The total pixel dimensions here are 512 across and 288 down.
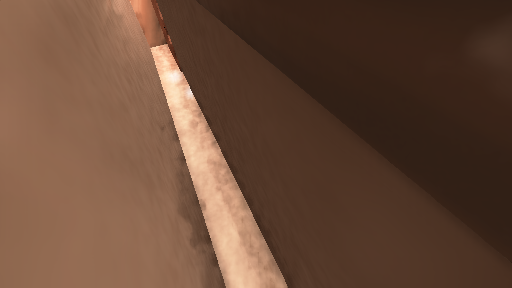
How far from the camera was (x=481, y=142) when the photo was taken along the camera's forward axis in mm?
81

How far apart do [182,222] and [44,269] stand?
47.4 centimetres

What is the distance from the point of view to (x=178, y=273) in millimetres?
392

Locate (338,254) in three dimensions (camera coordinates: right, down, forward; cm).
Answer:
(11.0, 14.7, 29.4)

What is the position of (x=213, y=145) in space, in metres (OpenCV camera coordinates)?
(-0.287, 0.010, 1.496)

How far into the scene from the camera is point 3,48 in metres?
0.183

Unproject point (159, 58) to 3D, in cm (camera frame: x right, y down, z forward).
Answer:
(-111.7, -98.9, 256.2)

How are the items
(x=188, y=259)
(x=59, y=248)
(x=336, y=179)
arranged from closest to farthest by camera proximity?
(x=59, y=248) < (x=336, y=179) < (x=188, y=259)

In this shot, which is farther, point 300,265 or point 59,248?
point 300,265

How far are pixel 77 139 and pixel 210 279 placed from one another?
0.586m

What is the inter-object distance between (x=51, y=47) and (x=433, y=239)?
0.417 metres

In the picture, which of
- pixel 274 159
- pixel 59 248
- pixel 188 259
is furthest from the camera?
pixel 188 259

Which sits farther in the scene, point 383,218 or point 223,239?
point 223,239

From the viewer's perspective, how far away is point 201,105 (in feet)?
5.127

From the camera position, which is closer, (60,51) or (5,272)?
(5,272)

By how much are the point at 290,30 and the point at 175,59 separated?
2452 millimetres

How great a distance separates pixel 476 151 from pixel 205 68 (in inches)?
30.13

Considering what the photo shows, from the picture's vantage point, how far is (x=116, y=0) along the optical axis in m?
1.161

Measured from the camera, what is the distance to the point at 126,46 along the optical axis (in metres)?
0.861

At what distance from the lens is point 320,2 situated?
0.128m

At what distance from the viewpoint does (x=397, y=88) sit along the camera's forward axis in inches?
4.08

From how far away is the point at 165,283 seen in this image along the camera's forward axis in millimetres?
318
